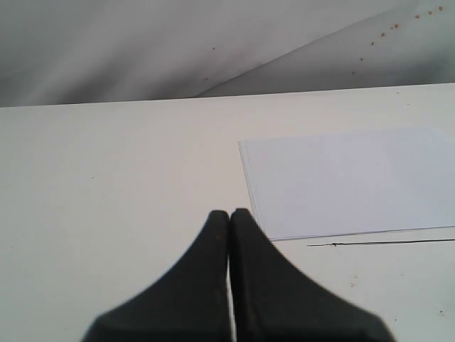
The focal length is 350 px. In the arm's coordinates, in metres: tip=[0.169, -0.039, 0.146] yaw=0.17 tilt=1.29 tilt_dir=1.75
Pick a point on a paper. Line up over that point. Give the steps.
Paper: pixel (382, 181)
Spot straight below the gripper: below the picture
Offset right in the picture ≈ 0.193 m
Offset up in the picture ≈ 0.262 m
Picture right, in the arm's axes = (cos(yaw), sin(yaw)) = (cos(0.17), sin(0.17)) = (0.986, 0.169)
Picture up, in the arm's axes = (-sin(yaw), cos(yaw)) = (-0.169, 0.986)
Move = offset right · picture right + offset up · picture up = 0.193 · (0.986, 0.169) + 0.262 · (-0.169, 0.986) = (0.146, 0.291) m
New position = tip + move = (0.169, -0.039) + (0.146, 0.291) = (0.315, 0.252) m
Length of the move = √(0.146² + 0.291²) = 0.326 m
Lined up to begin with (within 0.02 m)? 0.326 ≥ 0.02, so no
